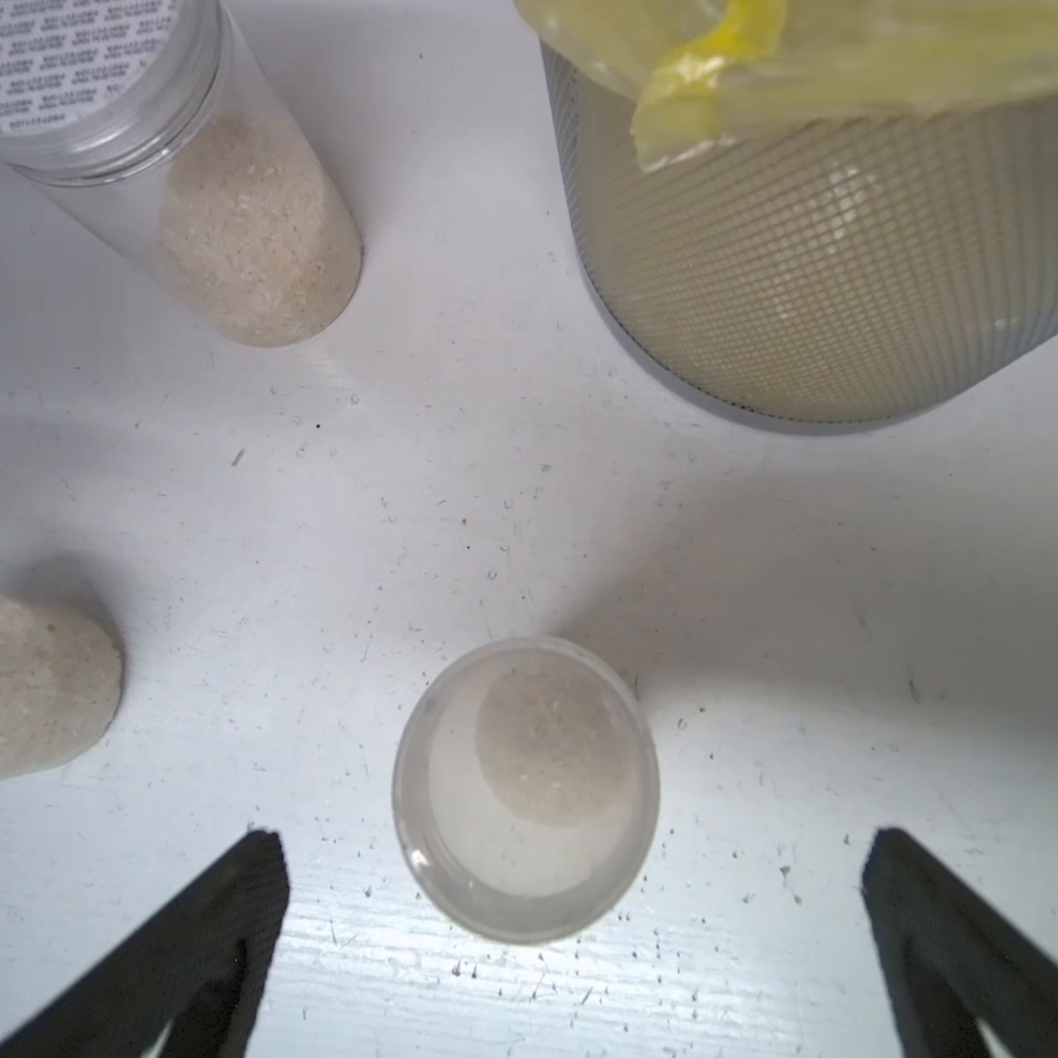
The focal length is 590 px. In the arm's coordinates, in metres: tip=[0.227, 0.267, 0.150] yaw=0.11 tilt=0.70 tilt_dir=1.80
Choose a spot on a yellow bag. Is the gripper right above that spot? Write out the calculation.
Yellow bag: pixel (730, 71)
Where the gripper would land: (611, 748)
Error right in the image ≈ 0.025 m
Error up in the image ≈ 0.112 m
Image right, in the arm's axes = (cos(yaw), sin(yaw)) = (cos(0.11), sin(0.11)) = (0.994, 0.110)
Image up, in the arm's axes = (-sin(yaw), cos(yaw)) = (-0.110, 0.994)
Move = error right · image right + error up · image up = 0.025 · (0.994, 0.110) + 0.112 · (-0.110, 0.994) = (0.013, 0.114) m
Goal = tip + move = (0.227, 0.267) + (0.013, 0.114) = (0.240, 0.381) m
Distance to move = √(0.013² + 0.114²) = 0.115 m
Lined up (within 0.02 m)? 0.115 ≥ 0.02, so no
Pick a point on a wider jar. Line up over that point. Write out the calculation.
Wider jar: pixel (118, 97)
Where the gripper would land: (611, 748)
Error right in the image ≈ -0.126 m
Error up in the image ≈ 0.165 m
Image right, in the arm's axes = (cos(yaw), sin(yaw)) = (cos(0.11), sin(0.11)) = (0.994, 0.110)
Image up, in the arm's axes = (-sin(yaw), cos(yaw)) = (-0.110, 0.994)
Move = error right · image right + error up · image up = -0.126 · (0.994, 0.110) + 0.165 · (-0.110, 0.994) = (-0.143, 0.150) m
Goal = tip + move = (0.227, 0.267) + (-0.143, 0.150) = (0.084, 0.417) m
Distance to move = √((-0.143)² + 0.150²) = 0.207 m
Lined up to begin with (within 0.02 m)? 0.207 ≥ 0.02, so no
